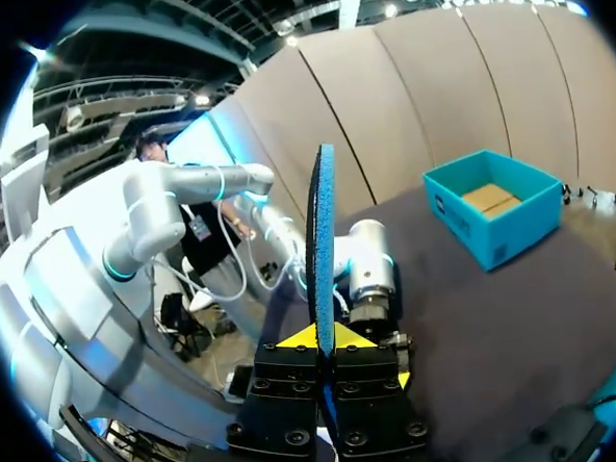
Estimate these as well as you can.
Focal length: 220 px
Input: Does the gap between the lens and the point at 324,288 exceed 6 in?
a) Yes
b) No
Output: b
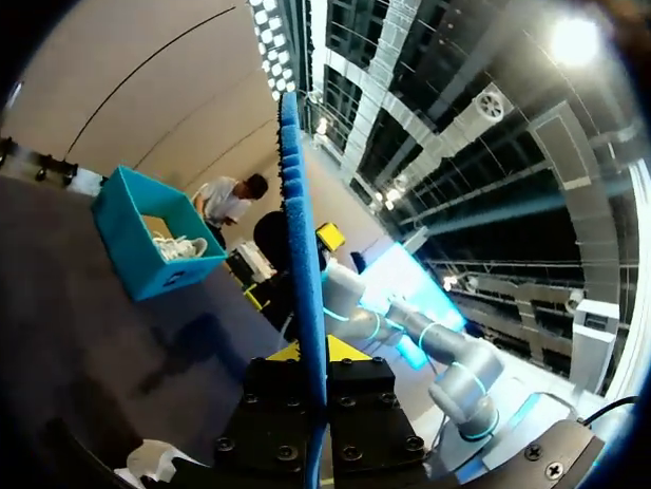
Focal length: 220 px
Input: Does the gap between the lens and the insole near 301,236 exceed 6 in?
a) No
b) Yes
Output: a
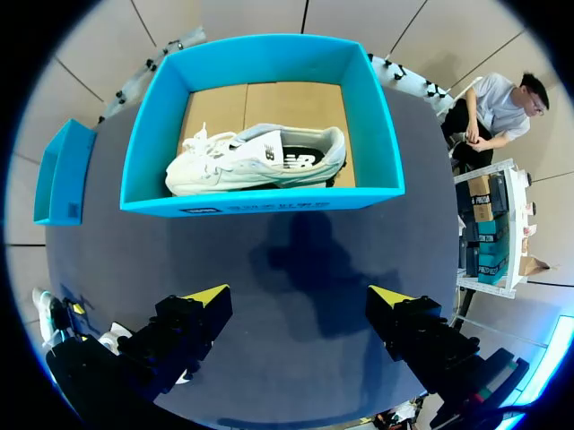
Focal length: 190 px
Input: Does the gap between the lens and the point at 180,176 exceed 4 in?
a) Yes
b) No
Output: a
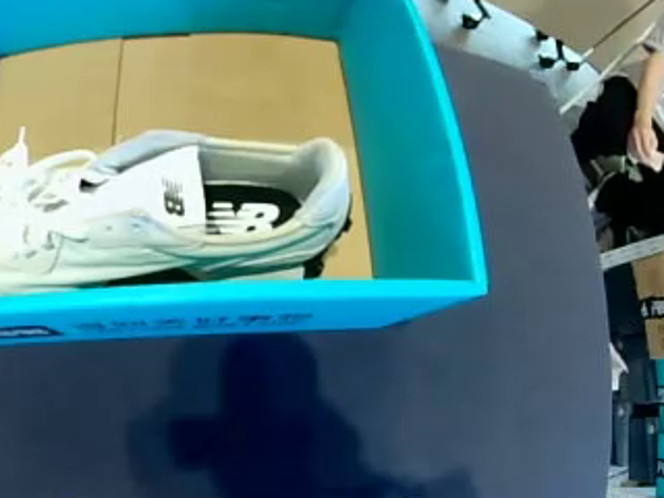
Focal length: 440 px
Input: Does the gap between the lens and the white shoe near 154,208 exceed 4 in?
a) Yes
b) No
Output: a
